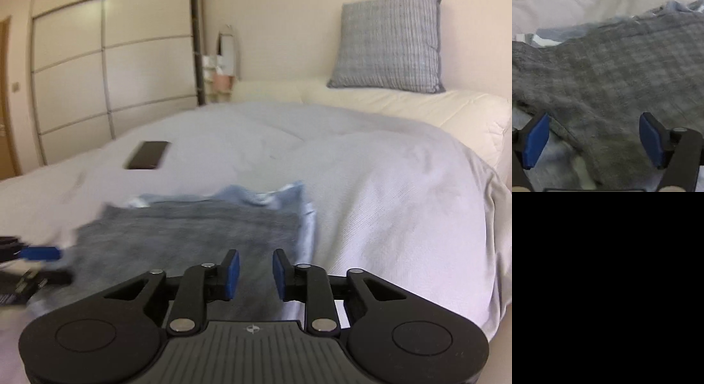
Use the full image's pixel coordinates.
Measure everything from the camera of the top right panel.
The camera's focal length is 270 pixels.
Prompt: What depth would a depth sensor at the camera report for the surface at (646, 17) (cm)? Just the number.
Response: 29.2

Prompt: At what distance from the camera does the surface at (635, 175) appear (cm)? Just the number.
Response: 15.2

Prompt: The surface at (577, 35) or the surface at (518, 125): which one is nearer the camera?
Response: surface at (518, 125)

Prompt: How far does the surface at (604, 129) lie from the point of view of this shot (cm)? Just the number.
Response: 17.5

Prompt: How far off is the surface at (695, 35) from the surface at (518, 125) (cm)? Just the number.
Response: 19.5

Prompt: The surface at (607, 41) from the surface at (604, 129), distance (cm)? Just the number.
Response: 11.1

Prompt: What depth would a depth sensor at the camera report for the surface at (695, 35) (cm)? Just the number.
Response: 26.8

Prompt: Depth reading at the surface at (607, 41) (cm)? Just the number.
Response: 25.6

